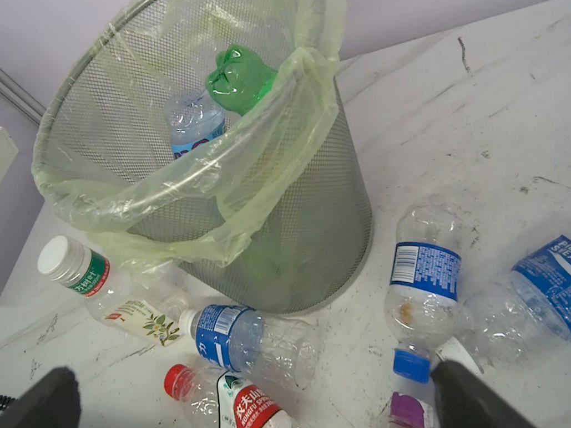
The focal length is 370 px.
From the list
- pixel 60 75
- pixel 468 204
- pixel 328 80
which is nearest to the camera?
pixel 328 80

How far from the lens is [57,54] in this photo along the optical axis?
0.671 meters

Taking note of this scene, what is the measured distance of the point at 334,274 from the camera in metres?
0.403

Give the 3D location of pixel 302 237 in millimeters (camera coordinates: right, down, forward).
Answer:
(13, 17, 325)

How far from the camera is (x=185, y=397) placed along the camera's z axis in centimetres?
41.7

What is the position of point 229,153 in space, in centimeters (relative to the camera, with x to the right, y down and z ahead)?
(-3.1, -3.1, 20.1)

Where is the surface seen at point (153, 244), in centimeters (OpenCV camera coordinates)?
(-8.2, 1.7, 22.8)

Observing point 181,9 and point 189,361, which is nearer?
point 181,9

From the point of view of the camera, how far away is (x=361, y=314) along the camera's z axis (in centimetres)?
42.4

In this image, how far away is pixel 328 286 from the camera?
16.17 inches

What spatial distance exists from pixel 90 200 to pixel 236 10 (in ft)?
0.788

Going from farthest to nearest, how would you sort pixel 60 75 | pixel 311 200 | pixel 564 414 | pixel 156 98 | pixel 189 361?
pixel 60 75, pixel 189 361, pixel 156 98, pixel 564 414, pixel 311 200

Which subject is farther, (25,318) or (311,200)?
(25,318)

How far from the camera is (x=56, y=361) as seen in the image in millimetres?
554

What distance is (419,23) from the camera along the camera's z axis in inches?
22.89

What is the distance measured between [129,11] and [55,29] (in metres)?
0.400

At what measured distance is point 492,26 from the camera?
53.3 cm

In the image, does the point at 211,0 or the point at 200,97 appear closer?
the point at 211,0

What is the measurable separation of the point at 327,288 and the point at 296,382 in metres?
0.091

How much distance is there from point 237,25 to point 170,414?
16.41 inches

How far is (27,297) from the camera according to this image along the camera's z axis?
0.648 metres

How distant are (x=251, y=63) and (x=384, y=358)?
306 mm

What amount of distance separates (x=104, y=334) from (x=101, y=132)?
1.036 ft
